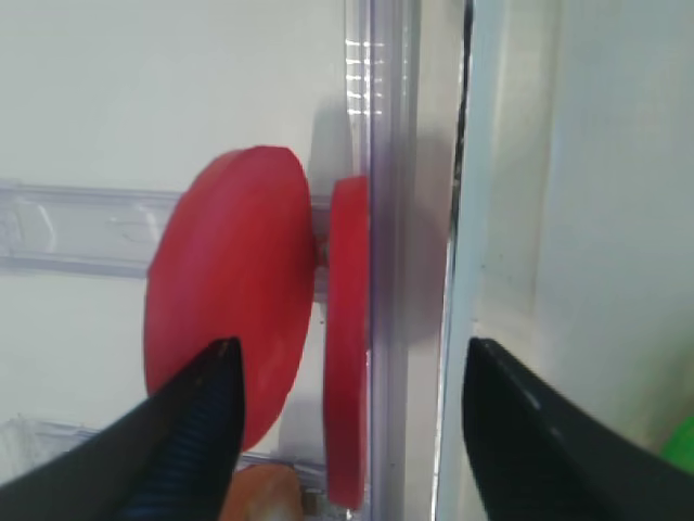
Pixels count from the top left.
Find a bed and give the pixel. I don't see the bed anywhere in the frame.
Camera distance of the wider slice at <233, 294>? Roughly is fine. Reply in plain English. Depth: 12 cm.
